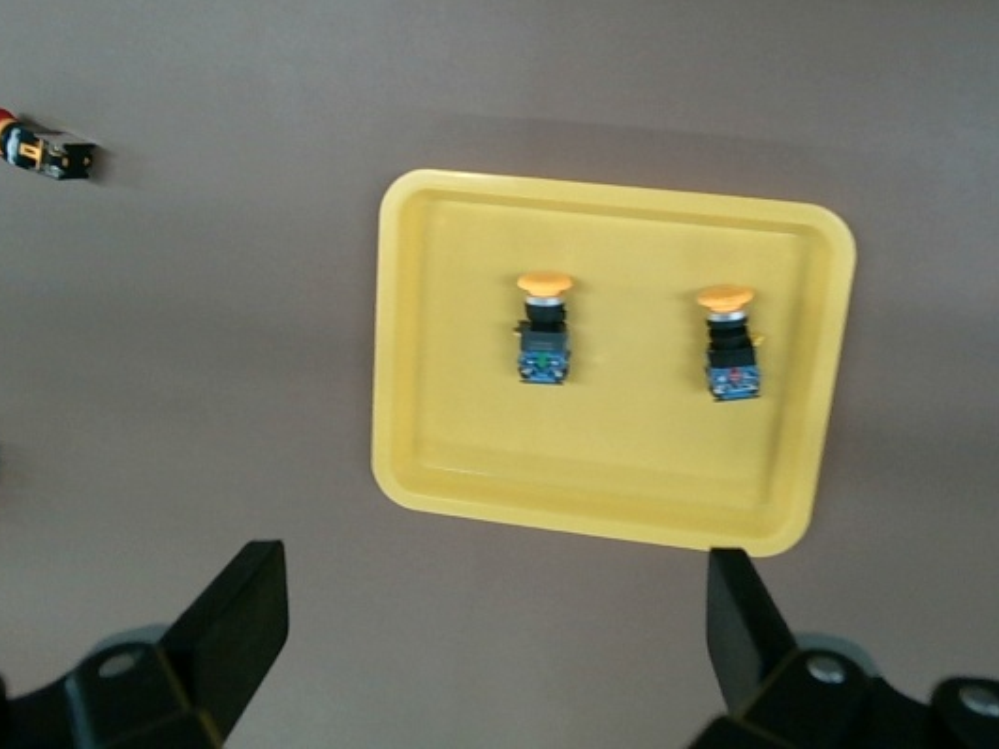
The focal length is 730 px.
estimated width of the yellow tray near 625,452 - 33.4 centimeters
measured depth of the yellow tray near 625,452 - 57.2 centimeters
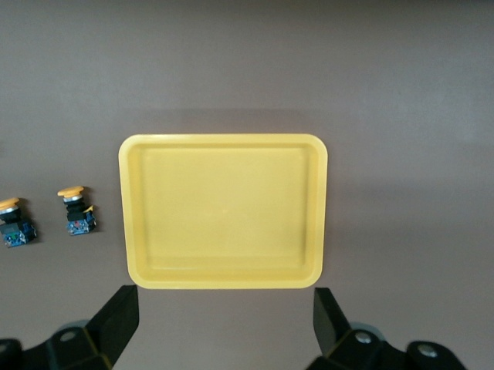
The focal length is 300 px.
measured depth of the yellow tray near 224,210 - 52.1 centimeters
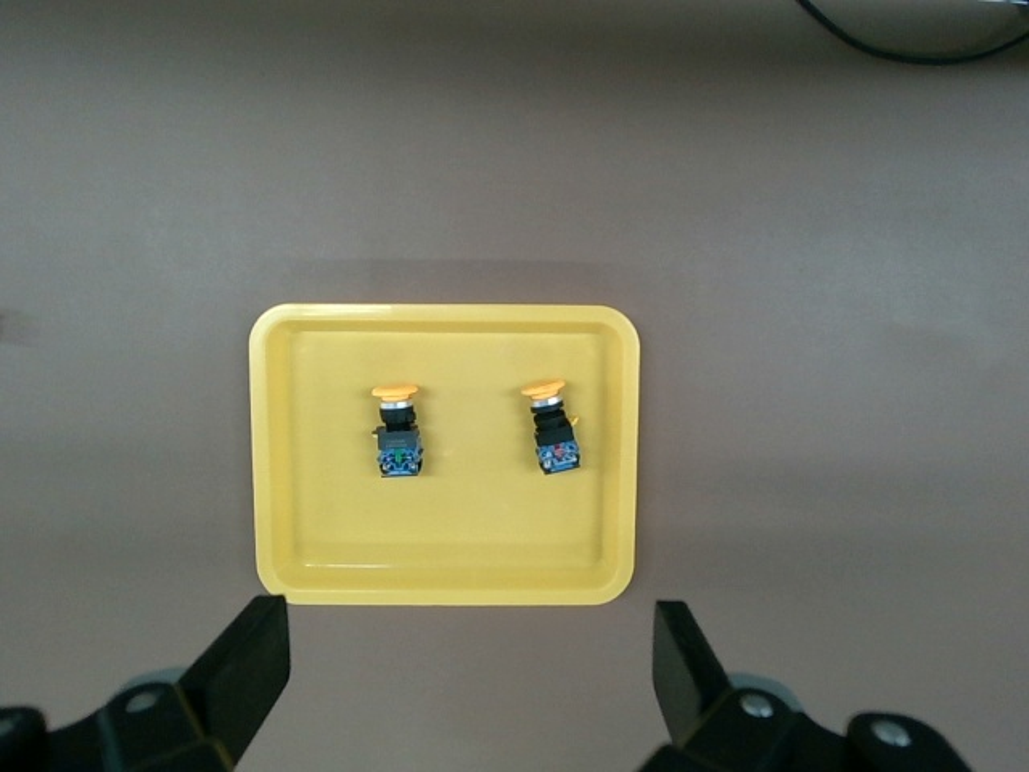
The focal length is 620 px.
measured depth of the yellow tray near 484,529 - 57.5 centimeters
